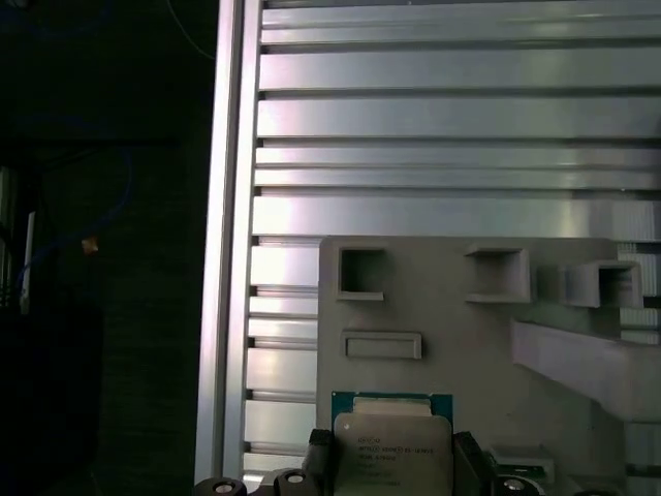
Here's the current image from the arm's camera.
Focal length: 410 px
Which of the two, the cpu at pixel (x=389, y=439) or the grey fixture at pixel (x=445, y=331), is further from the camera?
The grey fixture.
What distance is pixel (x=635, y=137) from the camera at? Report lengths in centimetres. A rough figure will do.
30 centimetres.
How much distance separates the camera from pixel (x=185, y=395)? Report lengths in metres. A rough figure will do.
1.11 metres.
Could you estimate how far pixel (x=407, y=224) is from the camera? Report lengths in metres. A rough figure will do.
0.31 metres.
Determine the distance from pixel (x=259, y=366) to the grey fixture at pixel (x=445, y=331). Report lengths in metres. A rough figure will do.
0.14 metres.
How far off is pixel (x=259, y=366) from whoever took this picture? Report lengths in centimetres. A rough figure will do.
31 centimetres.
